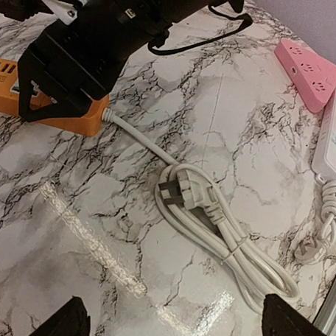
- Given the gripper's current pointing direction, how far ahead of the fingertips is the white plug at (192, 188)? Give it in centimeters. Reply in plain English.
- The remaining forward travel before the fingers are even with the white plug at (192, 188) is 12.4 cm.
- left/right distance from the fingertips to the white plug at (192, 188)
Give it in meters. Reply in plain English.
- Laterally, the white plug at (192, 188) lies away from the gripper tips by 0.015 m right.
